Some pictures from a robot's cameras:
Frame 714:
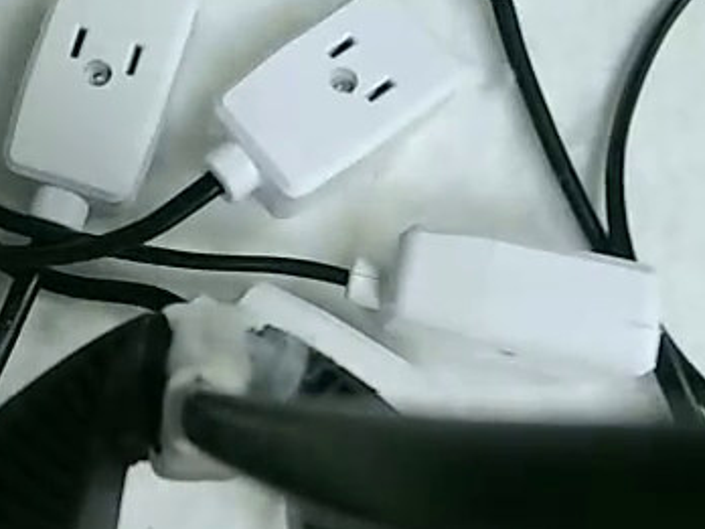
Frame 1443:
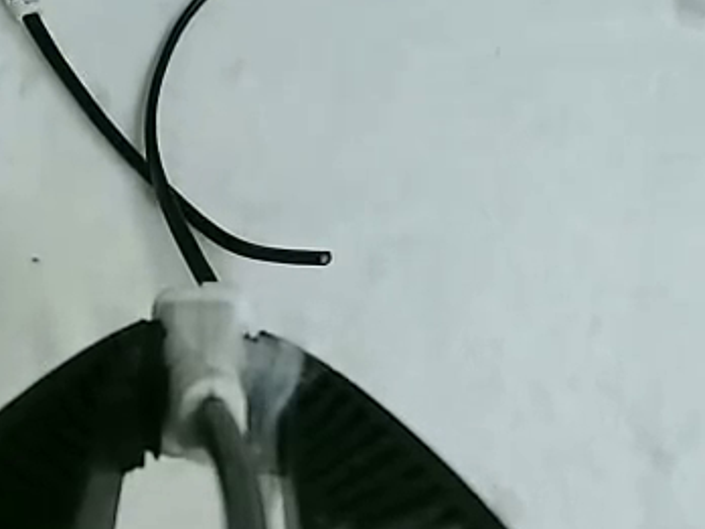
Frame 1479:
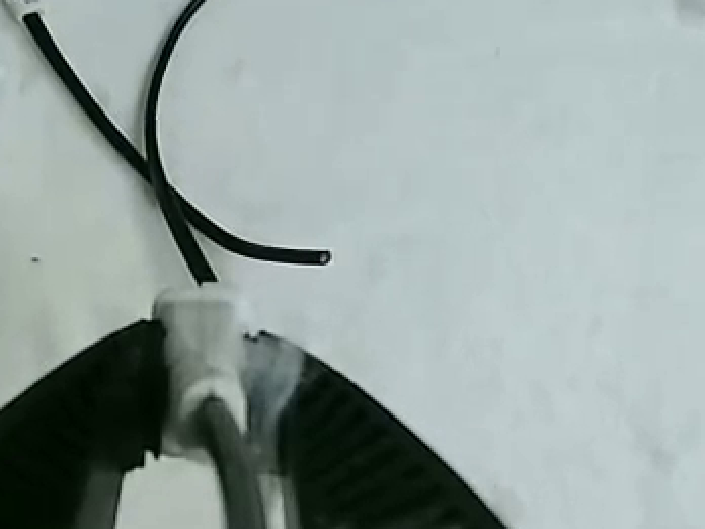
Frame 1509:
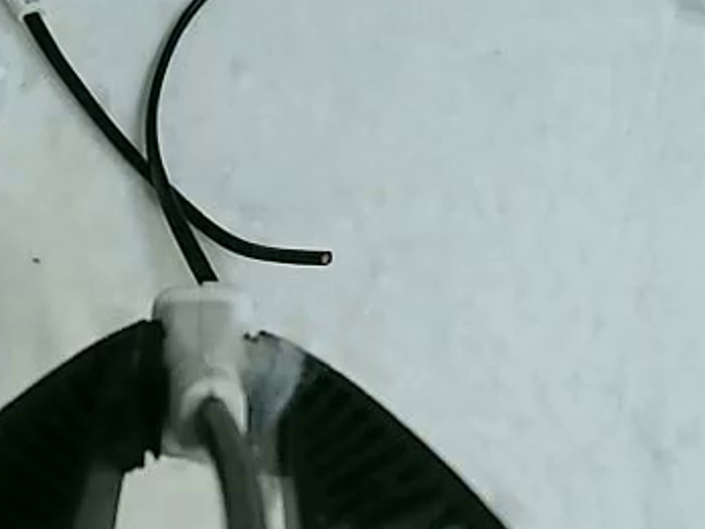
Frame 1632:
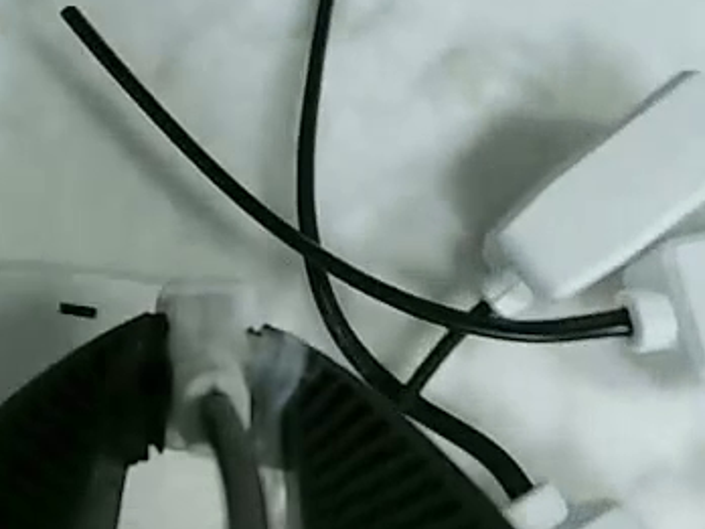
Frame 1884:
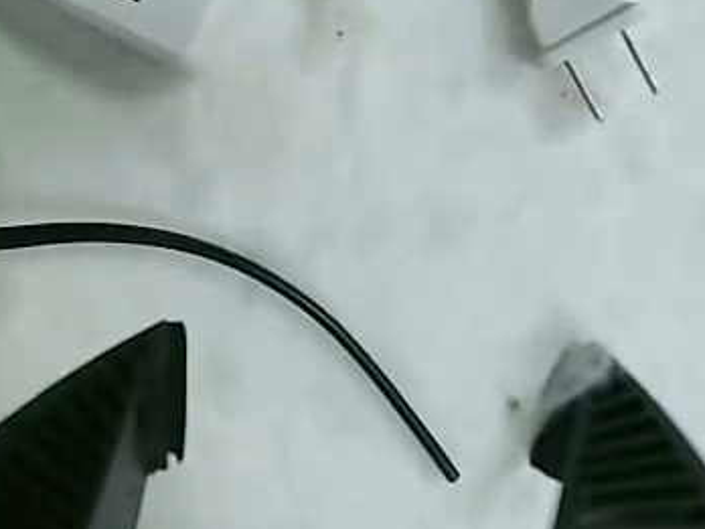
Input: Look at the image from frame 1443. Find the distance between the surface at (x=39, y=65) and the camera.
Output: 10.5 inches.
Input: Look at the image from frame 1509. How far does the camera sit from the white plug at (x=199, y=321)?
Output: 5.1 inches.
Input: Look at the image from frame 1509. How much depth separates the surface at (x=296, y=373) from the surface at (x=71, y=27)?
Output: 5.9 inches.
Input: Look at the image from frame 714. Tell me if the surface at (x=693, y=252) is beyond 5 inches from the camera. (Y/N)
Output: Y.
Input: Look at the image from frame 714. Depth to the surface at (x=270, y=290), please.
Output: 7.1 inches.
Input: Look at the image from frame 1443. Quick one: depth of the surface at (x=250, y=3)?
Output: 11.7 inches.
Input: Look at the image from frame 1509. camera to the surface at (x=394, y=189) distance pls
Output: 11.1 inches.
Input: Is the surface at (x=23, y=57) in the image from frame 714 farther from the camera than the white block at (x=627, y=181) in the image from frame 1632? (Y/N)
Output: Y.
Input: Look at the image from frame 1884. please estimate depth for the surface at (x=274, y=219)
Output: 8.3 inches.
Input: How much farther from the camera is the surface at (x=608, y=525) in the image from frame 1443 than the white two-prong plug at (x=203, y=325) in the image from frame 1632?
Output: 5.0 inches.
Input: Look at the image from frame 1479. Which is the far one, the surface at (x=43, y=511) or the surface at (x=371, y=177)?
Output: The surface at (x=371, y=177).
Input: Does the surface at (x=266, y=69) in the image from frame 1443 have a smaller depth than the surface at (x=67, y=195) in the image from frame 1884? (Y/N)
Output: N.
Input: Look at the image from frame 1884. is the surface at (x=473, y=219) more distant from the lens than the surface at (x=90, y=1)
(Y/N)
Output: Y.
